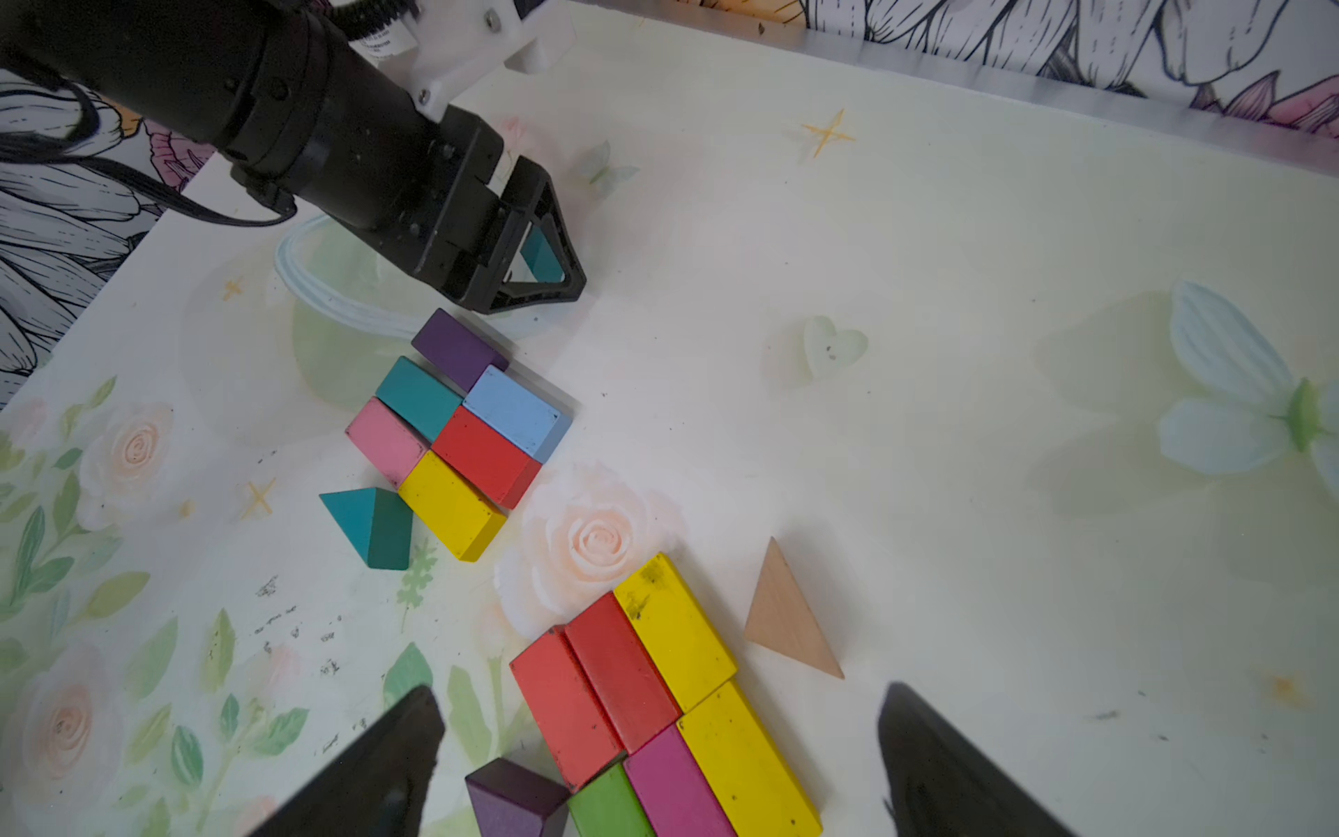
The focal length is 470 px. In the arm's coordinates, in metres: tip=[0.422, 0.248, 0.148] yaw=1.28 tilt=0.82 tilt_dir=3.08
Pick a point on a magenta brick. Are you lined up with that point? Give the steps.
Magenta brick: pixel (674, 791)
Spot straight below the gripper: (725, 653)
Error right in the image ≈ -0.024 m
Error up in the image ≈ -0.050 m
Image right, in the arm's axes = (cos(yaw), sin(yaw)) = (cos(1.28), sin(1.28)) = (0.287, 0.958)
Image up, in the arm's axes = (-sin(yaw), cos(yaw)) = (-0.958, 0.287)
Move = error right · image right + error up · image up = -0.024 · (0.287, 0.958) + (-0.050) · (-0.958, 0.287) = (0.041, -0.037) m
Target = tip + move = (0.422, 0.248) + (0.041, -0.037) = (0.463, 0.211) m
Length of the move = √(0.041² + (-0.037)²) = 0.055 m
Lined up (within 0.02 m)? 0.055 ≥ 0.02, so no
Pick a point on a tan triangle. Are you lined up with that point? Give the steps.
Tan triangle: pixel (787, 624)
Spot straight below the gripper: (725, 653)
Error right in the image ≈ 0.028 m
Error up in the image ≈ 0.011 m
Image right, in the arm's axes = (cos(yaw), sin(yaw)) = (cos(1.28), sin(1.28)) = (0.287, 0.958)
Image up, in the arm's axes = (-sin(yaw), cos(yaw)) = (-0.958, 0.287)
Move = error right · image right + error up · image up = 0.028 · (0.287, 0.958) + 0.011 · (-0.958, 0.287) = (-0.003, 0.030) m
Target = tip + move = (0.422, 0.248) + (-0.003, 0.030) = (0.419, 0.278) m
Length of the move = √((-0.003)² + 0.030²) = 0.030 m
Lined up (within 0.02 m)? 0.030 ≥ 0.02, so no
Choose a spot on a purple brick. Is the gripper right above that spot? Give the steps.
Purple brick: pixel (457, 347)
Spot straight below the gripper: (725, 653)
Error right in the image ≈ -0.156 m
Error up in the image ≈ 0.157 m
Image right, in the arm's axes = (cos(yaw), sin(yaw)) = (cos(1.28), sin(1.28)) = (0.287, 0.958)
Image up, in the arm's axes = (-sin(yaw), cos(yaw)) = (-0.958, 0.287)
Move = error right · image right + error up · image up = -0.156 · (0.287, 0.958) + 0.157 · (-0.958, 0.287) = (-0.195, -0.104) m
Target = tip + move = (0.422, 0.248) + (-0.195, -0.104) = (0.227, 0.144) m
Length of the move = √((-0.195)² + (-0.104)²) = 0.221 m
Lined up (within 0.02 m)? 0.221 ≥ 0.02, so no
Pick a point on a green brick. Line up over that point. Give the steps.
Green brick: pixel (608, 803)
Spot straight below the gripper: (725, 653)
Error right in the image ≈ -0.052 m
Error up in the image ≈ -0.056 m
Image right, in the arm's axes = (cos(yaw), sin(yaw)) = (cos(1.28), sin(1.28)) = (0.287, 0.958)
Image up, in the arm's axes = (-sin(yaw), cos(yaw)) = (-0.958, 0.287)
Move = error right · image right + error up · image up = -0.052 · (0.287, 0.958) + (-0.056) · (-0.958, 0.287) = (0.039, -0.066) m
Target = tip + move = (0.422, 0.248) + (0.039, -0.066) = (0.461, 0.182) m
Length of the move = √(0.039² + (-0.066)²) = 0.077 m
Lined up before moving (within 0.02 m)? 0.077 ≥ 0.02, so no
